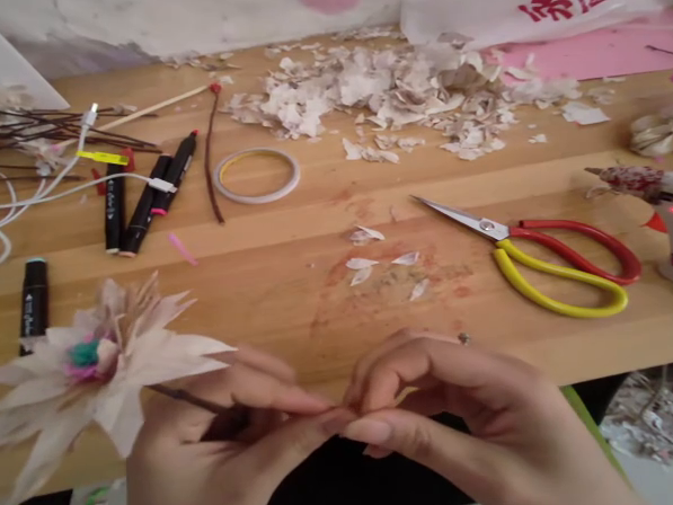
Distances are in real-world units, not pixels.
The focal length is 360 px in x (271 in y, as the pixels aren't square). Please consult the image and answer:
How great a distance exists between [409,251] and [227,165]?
0.735ft

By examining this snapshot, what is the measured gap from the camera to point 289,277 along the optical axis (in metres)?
0.32

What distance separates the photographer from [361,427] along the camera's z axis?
0.488 ft

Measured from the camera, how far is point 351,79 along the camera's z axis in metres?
0.38

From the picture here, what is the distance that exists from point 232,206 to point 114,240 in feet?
0.39

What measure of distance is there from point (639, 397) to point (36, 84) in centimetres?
135.8

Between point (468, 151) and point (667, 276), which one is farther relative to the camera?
point (468, 151)

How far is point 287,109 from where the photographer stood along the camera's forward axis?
371 millimetres

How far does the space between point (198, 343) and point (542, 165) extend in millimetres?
393

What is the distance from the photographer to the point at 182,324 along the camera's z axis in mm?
302

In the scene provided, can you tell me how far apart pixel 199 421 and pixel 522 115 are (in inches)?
18.14

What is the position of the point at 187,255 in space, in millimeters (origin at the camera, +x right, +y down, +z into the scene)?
(-141, 3, 328)

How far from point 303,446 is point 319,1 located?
0.59 metres

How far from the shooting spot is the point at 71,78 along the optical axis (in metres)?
0.42

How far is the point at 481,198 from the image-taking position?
0.35 meters

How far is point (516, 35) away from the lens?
0.40 m

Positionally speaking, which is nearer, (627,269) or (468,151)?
(627,269)

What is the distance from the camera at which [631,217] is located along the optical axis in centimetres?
33.9

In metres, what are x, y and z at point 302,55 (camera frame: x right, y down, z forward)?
(-0.046, -0.354, 0.438)

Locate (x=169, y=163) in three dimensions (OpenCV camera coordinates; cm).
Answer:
(-18.0, -12.6, 35.5)
